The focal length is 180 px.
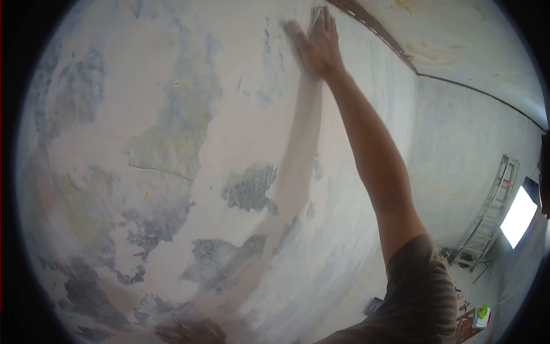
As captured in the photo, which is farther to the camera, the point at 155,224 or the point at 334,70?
the point at 334,70

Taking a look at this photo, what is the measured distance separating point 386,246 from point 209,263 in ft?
0.93

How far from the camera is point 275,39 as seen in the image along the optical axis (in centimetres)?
20.2

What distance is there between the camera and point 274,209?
1.007 feet

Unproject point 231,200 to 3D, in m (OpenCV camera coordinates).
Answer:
(-0.075, 0.038, 0.236)

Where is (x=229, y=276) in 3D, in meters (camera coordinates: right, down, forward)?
(-0.103, 0.192, 0.275)

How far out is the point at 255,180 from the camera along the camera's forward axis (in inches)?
10.22

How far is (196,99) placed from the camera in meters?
0.16

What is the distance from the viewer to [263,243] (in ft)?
1.03

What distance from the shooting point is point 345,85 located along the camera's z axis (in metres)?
0.25

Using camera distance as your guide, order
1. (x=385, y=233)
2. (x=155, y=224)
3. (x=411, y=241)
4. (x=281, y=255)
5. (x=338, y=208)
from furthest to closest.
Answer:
(x=338, y=208)
(x=281, y=255)
(x=385, y=233)
(x=411, y=241)
(x=155, y=224)

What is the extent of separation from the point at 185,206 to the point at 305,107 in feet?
0.80

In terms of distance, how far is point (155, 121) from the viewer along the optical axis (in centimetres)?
13.6

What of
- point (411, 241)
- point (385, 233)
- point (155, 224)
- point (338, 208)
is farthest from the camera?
point (338, 208)

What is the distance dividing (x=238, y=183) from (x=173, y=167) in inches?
3.71

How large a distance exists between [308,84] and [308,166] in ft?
0.52

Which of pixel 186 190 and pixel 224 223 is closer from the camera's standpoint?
pixel 186 190

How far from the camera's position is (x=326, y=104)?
0.33 metres

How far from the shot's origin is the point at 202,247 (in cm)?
21.9

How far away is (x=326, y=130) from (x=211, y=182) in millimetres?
253

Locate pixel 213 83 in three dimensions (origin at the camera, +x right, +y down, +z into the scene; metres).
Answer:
(-0.081, -0.102, 0.169)

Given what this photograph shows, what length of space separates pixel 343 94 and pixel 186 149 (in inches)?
9.63

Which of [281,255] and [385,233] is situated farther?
[281,255]
